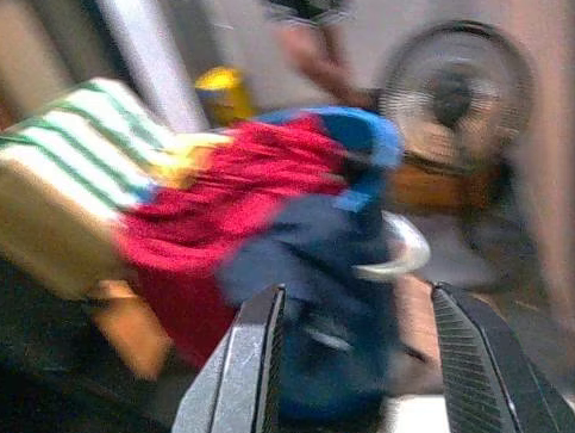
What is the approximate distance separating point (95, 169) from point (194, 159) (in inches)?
4.47

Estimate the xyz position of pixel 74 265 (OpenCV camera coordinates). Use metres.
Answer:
(-0.236, 0.055, 0.545)

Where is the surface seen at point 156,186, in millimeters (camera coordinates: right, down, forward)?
(-157, -36, 590)

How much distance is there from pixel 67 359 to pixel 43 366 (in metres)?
0.027

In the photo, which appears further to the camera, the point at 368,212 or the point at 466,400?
the point at 368,212

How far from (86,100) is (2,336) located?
289mm

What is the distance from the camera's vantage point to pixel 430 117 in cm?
101.0

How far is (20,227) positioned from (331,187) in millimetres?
331

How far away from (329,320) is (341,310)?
0.013 m

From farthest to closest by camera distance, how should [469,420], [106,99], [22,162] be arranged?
[106,99] > [22,162] > [469,420]

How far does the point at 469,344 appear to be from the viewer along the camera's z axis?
0.287ft

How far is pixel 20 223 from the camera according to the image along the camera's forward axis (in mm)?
518

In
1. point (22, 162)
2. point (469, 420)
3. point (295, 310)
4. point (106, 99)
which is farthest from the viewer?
point (106, 99)

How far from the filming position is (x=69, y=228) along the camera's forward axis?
516mm

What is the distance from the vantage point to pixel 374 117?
53.2 cm

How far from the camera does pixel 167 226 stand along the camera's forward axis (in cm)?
54.5

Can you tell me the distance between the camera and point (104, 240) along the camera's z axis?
1.703 ft

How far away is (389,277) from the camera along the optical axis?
1.344 ft

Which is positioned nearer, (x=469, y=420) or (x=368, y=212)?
(x=469, y=420)

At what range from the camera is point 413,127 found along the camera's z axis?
102.5 cm

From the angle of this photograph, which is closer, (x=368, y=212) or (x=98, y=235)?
(x=368, y=212)

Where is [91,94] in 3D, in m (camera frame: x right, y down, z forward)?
(-0.246, -0.152, 0.622)

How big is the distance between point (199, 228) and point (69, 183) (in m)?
0.142
